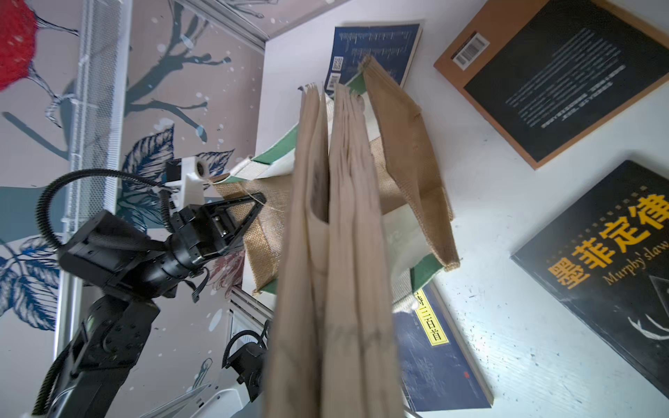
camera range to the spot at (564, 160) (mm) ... 285
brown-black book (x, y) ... (561, 72)
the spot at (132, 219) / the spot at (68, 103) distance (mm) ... 243
